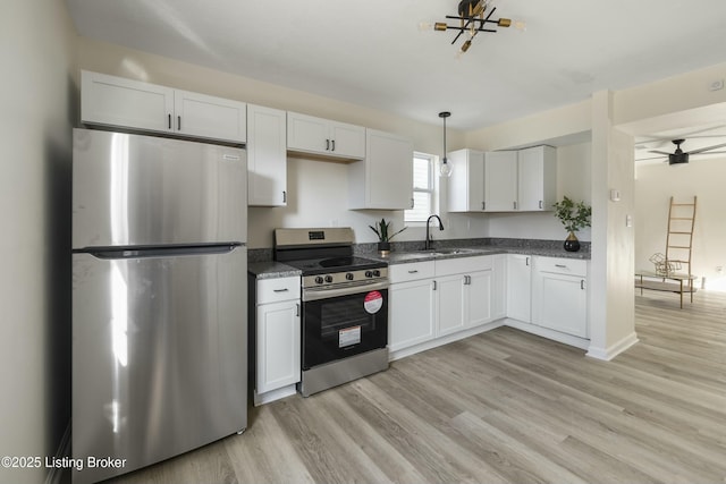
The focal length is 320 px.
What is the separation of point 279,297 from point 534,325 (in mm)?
2936

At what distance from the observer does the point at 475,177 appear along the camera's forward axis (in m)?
4.02

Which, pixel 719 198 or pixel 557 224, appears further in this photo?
pixel 719 198

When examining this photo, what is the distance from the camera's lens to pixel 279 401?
2309 mm

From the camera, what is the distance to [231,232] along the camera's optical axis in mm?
1862

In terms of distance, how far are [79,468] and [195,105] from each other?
2130 mm

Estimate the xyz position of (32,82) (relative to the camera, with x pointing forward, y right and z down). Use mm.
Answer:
(1380, -1417, -685)

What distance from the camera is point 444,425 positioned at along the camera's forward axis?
2016 millimetres

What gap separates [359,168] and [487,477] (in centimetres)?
255

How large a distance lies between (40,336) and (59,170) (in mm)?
879

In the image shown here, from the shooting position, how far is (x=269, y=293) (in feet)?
7.25

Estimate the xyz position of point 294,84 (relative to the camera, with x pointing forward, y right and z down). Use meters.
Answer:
(2.86, -0.61, -1.40)

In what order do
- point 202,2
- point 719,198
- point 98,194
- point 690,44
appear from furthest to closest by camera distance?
point 719,198, point 690,44, point 202,2, point 98,194

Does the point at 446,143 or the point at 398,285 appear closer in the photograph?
the point at 398,285

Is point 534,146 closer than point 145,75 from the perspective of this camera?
No

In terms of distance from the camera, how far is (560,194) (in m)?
3.94

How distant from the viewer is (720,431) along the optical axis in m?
1.93

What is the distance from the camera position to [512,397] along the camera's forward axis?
92.0 inches

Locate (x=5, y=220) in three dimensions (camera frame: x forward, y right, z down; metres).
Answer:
(1.14, -1.27, -0.08)

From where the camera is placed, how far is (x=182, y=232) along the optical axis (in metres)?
1.71

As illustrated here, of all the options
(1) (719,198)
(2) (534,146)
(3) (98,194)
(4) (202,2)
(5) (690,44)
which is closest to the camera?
(3) (98,194)

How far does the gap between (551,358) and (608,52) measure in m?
2.56

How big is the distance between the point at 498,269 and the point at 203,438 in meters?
3.24
